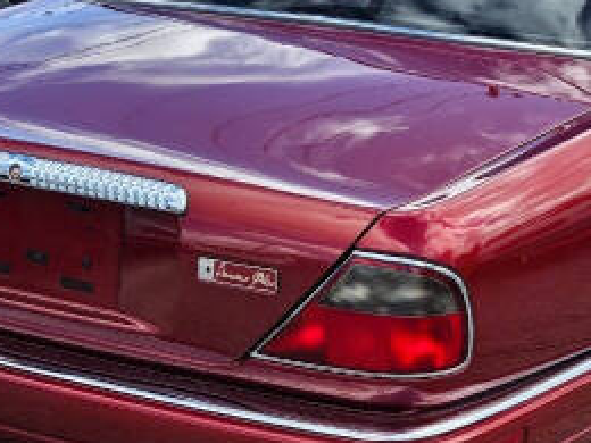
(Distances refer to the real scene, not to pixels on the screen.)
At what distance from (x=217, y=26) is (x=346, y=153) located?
2.95 ft

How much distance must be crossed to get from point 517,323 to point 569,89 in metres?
0.62

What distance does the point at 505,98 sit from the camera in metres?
3.28

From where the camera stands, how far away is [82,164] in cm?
301

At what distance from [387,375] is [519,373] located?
0.29 meters

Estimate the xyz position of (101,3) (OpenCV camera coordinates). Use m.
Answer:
(-0.45, -0.51, 4.15)

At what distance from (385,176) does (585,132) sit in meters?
0.47

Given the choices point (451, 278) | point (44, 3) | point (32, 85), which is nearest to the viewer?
point (451, 278)

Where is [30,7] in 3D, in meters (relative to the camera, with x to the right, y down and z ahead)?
(-0.63, -0.51, 4.20)

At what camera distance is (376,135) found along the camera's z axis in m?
3.07

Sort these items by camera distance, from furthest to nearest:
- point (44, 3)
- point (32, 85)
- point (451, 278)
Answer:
point (44, 3)
point (32, 85)
point (451, 278)

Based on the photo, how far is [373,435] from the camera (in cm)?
283

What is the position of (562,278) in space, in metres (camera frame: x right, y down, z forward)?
(0.47, 0.10, 3.04)

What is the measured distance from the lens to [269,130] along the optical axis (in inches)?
122

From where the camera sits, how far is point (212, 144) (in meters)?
3.04

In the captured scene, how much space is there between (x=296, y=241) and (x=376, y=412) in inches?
12.2

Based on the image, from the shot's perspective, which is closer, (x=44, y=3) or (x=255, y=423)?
(x=255, y=423)

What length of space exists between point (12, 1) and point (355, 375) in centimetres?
579

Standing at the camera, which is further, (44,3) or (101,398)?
(44,3)

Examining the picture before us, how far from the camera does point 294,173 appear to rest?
115 inches

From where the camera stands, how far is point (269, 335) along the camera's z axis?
2.90 m

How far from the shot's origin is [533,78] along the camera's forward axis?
11.2 feet
